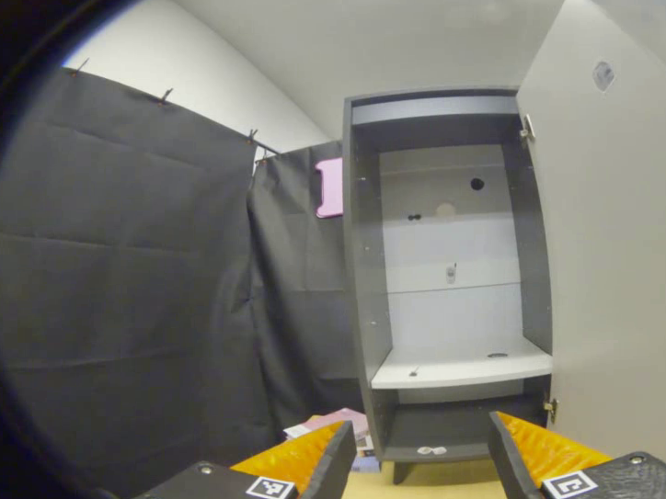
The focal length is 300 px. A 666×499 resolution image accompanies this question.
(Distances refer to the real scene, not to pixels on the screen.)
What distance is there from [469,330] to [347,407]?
68.9cm

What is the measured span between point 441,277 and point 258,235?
0.899m

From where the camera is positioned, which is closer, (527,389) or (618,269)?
(618,269)

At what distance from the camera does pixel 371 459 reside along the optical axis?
591 millimetres

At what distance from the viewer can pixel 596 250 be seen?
27.9 cm

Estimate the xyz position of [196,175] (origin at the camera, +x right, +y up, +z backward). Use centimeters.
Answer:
(-62.1, 36.6, -116.9)

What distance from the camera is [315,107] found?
286.8 cm

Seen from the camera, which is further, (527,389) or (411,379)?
(527,389)

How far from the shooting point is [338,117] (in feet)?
10.012

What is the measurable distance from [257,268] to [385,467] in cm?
102.4

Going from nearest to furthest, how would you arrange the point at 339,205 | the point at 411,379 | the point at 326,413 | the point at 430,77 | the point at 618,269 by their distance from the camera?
the point at 618,269, the point at 411,379, the point at 326,413, the point at 339,205, the point at 430,77

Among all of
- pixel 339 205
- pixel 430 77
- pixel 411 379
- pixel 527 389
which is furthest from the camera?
pixel 430 77

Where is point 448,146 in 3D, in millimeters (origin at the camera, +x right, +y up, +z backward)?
(312, 344, -752)

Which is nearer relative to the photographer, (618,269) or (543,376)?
(618,269)

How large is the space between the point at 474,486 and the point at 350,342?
76.5cm

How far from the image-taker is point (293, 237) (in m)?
1.326

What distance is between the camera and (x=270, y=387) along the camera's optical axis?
3.828 ft

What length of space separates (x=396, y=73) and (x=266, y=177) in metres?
1.754

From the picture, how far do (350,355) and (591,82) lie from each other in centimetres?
117.8

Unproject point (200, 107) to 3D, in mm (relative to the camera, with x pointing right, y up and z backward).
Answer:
(-937, 1034, -1587)

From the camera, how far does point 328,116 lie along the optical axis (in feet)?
9.941

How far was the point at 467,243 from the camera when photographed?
28.19 inches

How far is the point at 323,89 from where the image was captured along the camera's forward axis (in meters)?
2.532
